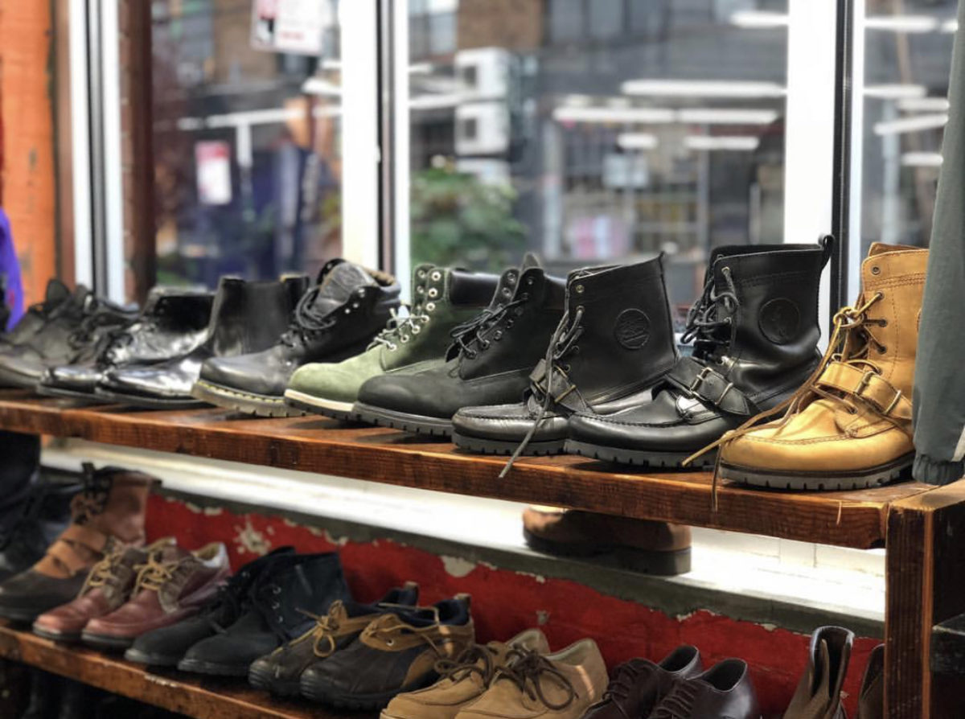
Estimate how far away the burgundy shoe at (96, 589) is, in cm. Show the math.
Opposite edges: (53, 639), (165, 538)
Actual size parallel to the image plane ≈ 30.5 cm
Apparent size = √((165 − 53)² + (639 − 538)²) = 151 px
Focal length ≈ 1120 px
Depth = focal length × actual size / apparent size = 1120 × 30.5 / 151 = 226.2 cm
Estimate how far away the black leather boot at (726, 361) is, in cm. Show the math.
Opposite edges: (829, 235), (632, 465)
Actual size parallel to the image plane ≈ 37.0 cm
Apparent size = √((829 − 632)² + (465 − 235)²) = 303 px
Depth = focal length × actual size / apparent size = 1120 × 37.0 / 303 = 136.8 cm
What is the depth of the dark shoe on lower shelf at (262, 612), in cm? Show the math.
Opposite edges: (181, 671), (338, 553)
Actual size parallel to the image plane ≈ 36.5 cm
Apparent size = √((338 − 181)² + (671 − 553)²) = 196 px
Depth = focal length × actual size / apparent size = 1120 × 36.5 / 196 = 208.6 cm
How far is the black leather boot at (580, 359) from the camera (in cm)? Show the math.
Opposite edges: (661, 254), (496, 455)
Actual size parallel to the image plane ≈ 33.6 cm
Apparent size = √((661 − 496)² + (455 − 254)²) = 260 px
Depth = focal length × actual size / apparent size = 1120 × 33.6 / 260 = 144.7 cm
